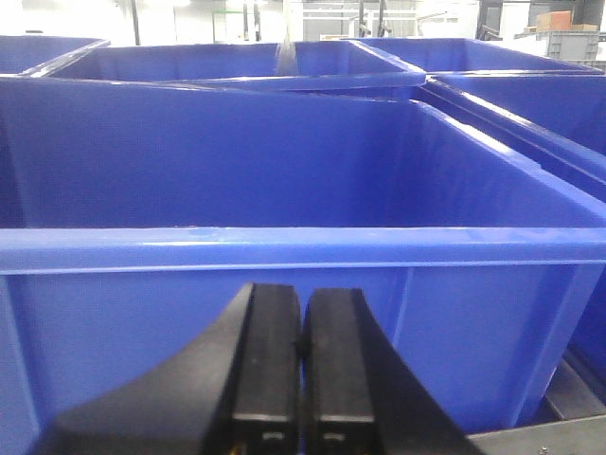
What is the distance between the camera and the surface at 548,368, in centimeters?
31.4
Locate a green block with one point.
not in frame
